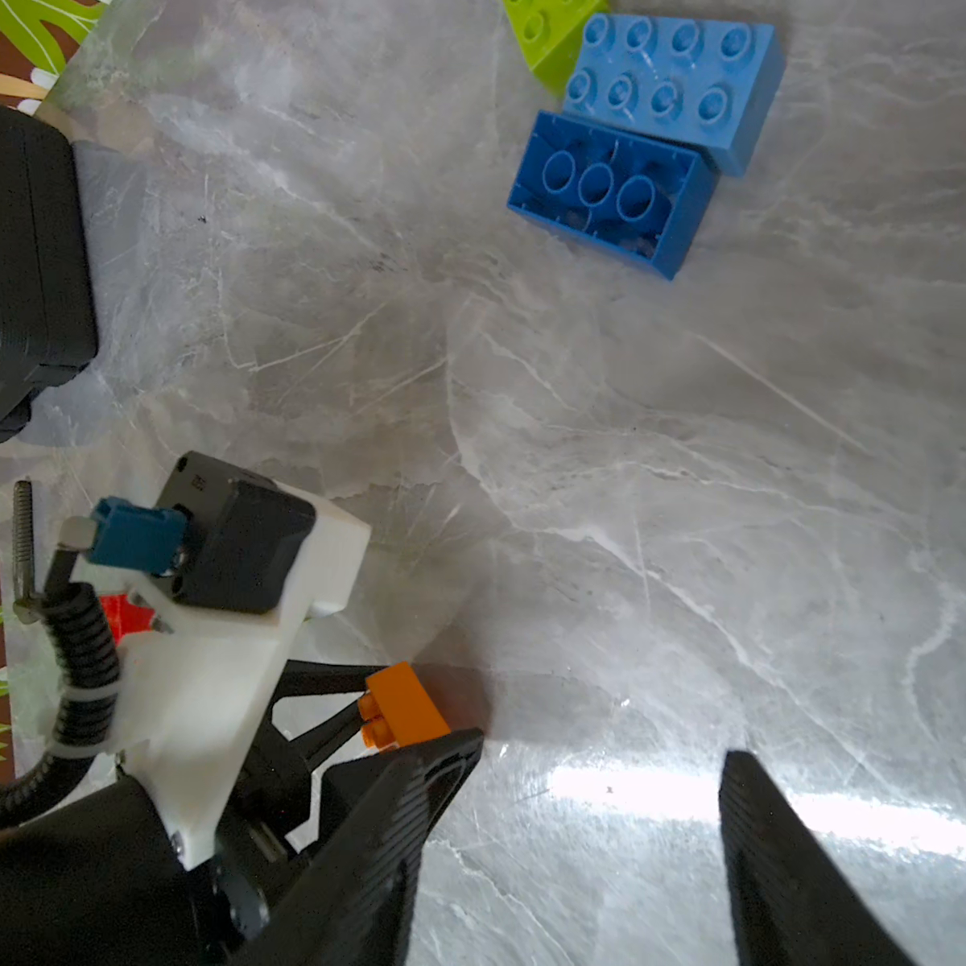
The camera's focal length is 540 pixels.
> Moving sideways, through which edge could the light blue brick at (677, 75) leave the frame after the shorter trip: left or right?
Right.
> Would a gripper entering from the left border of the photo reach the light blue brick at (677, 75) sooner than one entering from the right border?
No.
